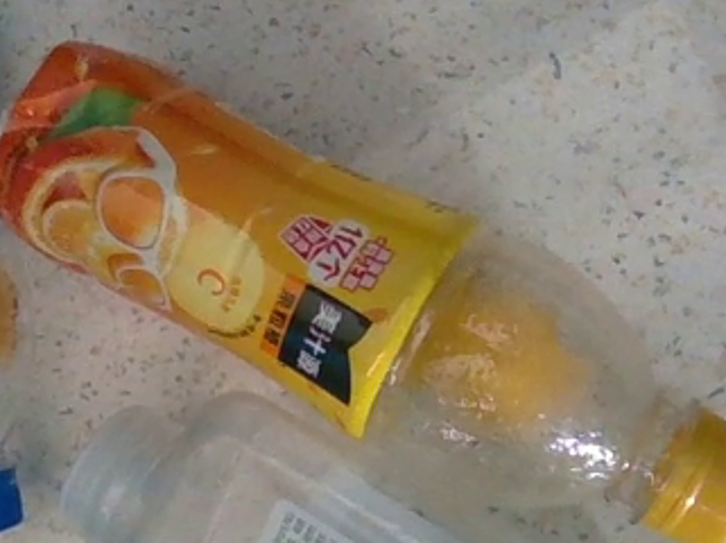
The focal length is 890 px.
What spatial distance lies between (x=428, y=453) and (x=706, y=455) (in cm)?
6.0

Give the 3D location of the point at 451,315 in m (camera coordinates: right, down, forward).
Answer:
(0.019, 0.010, 0.198)

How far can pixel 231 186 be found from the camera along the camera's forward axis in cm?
21.4

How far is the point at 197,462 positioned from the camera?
21.6 cm

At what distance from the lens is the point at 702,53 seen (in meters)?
0.246

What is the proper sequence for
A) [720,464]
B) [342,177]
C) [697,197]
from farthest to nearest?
[697,197] > [342,177] > [720,464]

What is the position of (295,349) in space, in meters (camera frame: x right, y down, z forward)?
(-0.016, 0.018, 0.208)

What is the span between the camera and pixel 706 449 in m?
0.198

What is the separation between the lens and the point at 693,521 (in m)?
0.197

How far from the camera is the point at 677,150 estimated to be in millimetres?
246

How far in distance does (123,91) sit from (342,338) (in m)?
0.088

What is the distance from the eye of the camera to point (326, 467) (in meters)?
0.213

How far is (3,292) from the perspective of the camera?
280mm

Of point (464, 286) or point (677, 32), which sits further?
point (677, 32)

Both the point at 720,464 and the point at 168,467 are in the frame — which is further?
the point at 168,467

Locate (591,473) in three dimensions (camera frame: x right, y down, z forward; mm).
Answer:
(50, 45, 201)

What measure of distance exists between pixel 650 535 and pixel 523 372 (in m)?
0.079

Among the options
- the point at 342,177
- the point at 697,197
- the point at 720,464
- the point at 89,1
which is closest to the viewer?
the point at 720,464

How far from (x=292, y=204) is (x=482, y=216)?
68 mm

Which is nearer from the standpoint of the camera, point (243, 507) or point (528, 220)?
point (243, 507)

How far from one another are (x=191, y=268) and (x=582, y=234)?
10.9cm

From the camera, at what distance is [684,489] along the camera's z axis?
19.7 cm

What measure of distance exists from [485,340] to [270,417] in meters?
0.059
